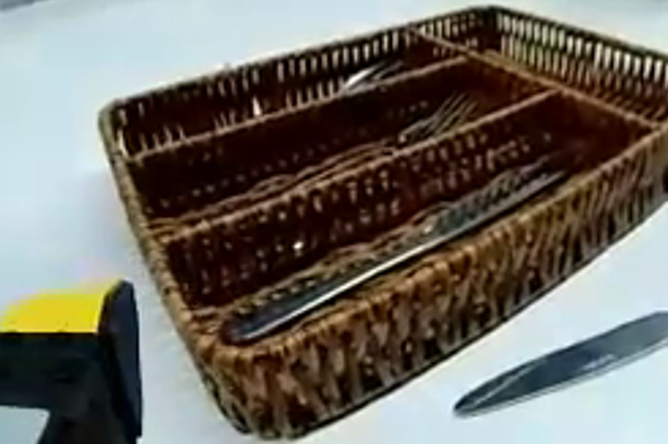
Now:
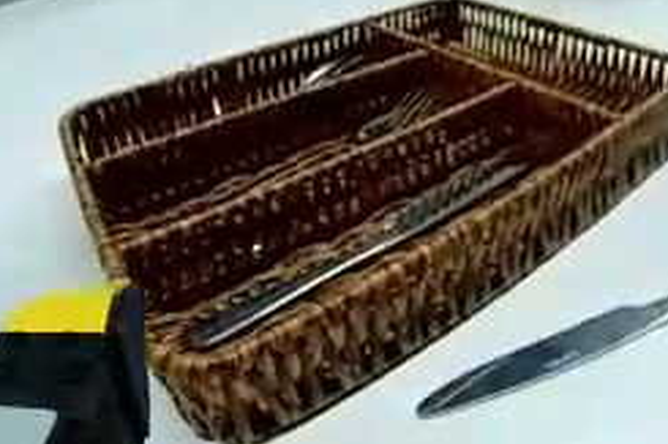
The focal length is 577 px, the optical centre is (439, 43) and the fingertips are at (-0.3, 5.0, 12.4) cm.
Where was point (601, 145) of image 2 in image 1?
[639, 153]
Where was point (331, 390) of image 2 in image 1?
[370, 387]
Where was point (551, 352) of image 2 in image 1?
[588, 354]
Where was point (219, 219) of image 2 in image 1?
[263, 215]
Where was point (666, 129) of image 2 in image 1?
out of view
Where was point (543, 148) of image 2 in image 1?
[582, 155]
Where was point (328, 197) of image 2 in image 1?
[370, 198]
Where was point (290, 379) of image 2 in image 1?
[332, 374]
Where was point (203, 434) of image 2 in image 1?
[240, 427]
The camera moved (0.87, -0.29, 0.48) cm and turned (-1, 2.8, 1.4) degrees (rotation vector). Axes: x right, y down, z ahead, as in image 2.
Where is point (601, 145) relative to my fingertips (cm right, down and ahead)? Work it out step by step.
Match in image 1: (639, 153)
Lens distortion: too large to triangulate
Depth by eye ≈ 27.7 cm
Right of the camera ≈ 8.0 cm
Down from the camera ≈ 5.1 cm
Offset = (right, down, depth) - fingertips = (8.0, 5.1, 27.7) - (-0.3, 5.0, 12.4) = (8.3, 0.1, 15.3) cm
Between the fingers? no
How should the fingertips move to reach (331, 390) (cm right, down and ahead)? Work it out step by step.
Match in image 1: (370, 387)
Lens distortion: too large to triangulate
Depth by eye ≈ 18.7 cm
Right of the camera ≈ -4.1 cm
Down from the camera ≈ 13.1 cm
Offset = (right, down, depth) - fingertips = (-4.1, 13.1, 18.7) - (-0.3, 5.0, 12.4) = (-3.8, 8.1, 6.3) cm
Between the fingers? no
